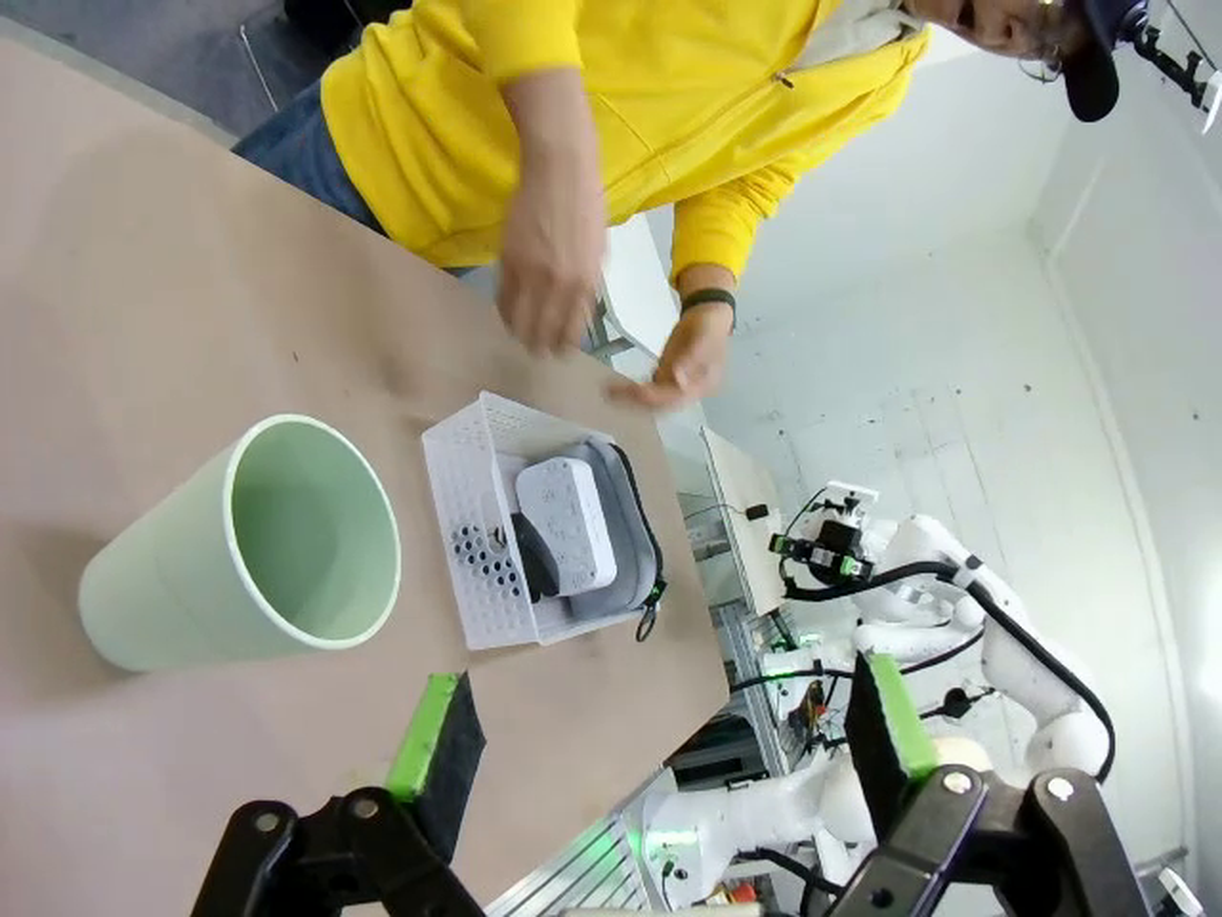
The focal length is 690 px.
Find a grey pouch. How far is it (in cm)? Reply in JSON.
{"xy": [638, 587], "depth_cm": 70.1}
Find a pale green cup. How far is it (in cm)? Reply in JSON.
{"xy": [264, 558], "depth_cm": 29.3}
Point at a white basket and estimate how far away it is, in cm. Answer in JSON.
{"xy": [478, 449], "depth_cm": 55.1}
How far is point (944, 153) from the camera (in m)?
2.496
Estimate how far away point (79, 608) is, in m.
0.262
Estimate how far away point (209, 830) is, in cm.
28.3
